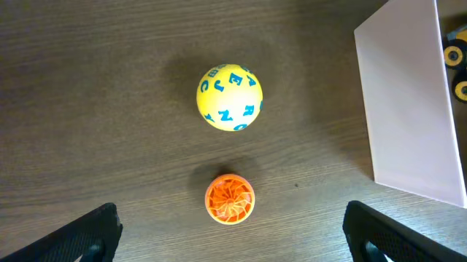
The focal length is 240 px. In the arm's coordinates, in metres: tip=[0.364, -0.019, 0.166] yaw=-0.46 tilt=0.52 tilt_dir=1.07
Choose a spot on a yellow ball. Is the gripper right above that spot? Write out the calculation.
Yellow ball: at (229, 93)
Where the gripper would land: (229, 173)
Error right in the picture ≈ -0.002 m
Error up in the picture ≈ 0.075 m
Picture right, in the arm's axes = (cos(yaw), sin(yaw)) = (cos(-0.46), sin(-0.46)) = (0.896, -0.444)
Picture up, in the arm's axes = (-sin(yaw), cos(yaw)) = (0.444, 0.896)
Move = error right × picture right + error up × picture up = -0.002 × (0.896, -0.444) + 0.075 × (0.444, 0.896) = (0.032, 0.068) m
Target = tip + move = (0.364, -0.019) + (0.032, 0.068) = (0.396, 0.049) m
Distance to move = √(0.032² + 0.068²) = 0.075 m
Lined up (within 0.02 m)? 0.075 ≥ 0.02, so no
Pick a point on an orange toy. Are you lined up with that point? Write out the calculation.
Orange toy: at (229, 199)
Where the gripper would land: (229, 173)
Error right in the picture ≈ 0.000 m
Error up in the picture ≈ -0.025 m
Picture right, in the arm's axes = (cos(yaw), sin(yaw)) = (cos(-0.46), sin(-0.46)) = (0.896, -0.444)
Picture up, in the arm's axes = (-sin(yaw), cos(yaw)) = (0.444, 0.896)
Move = error right × picture right + error up × picture up = 0.000 × (0.896, -0.444) + (-0.025) × (0.444, 0.896) = (-0.011, -0.022) m
Target = tip + move = (0.364, -0.019) + (-0.011, -0.022) = (0.353, -0.041) m
Distance to move = √((-0.011)² + (-0.022)²) = 0.025 m
Lined up (within 0.02 m)? 0.025 ≥ 0.02, so no
